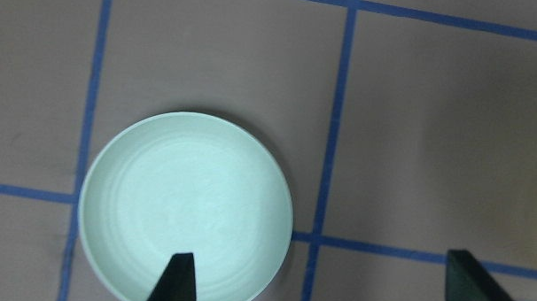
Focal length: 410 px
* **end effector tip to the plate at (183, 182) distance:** 27.4 centimetres
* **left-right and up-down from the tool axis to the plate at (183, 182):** 11.5 centimetres left / 3.8 centimetres down
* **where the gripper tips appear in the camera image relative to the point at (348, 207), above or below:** below
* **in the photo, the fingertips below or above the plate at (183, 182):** below
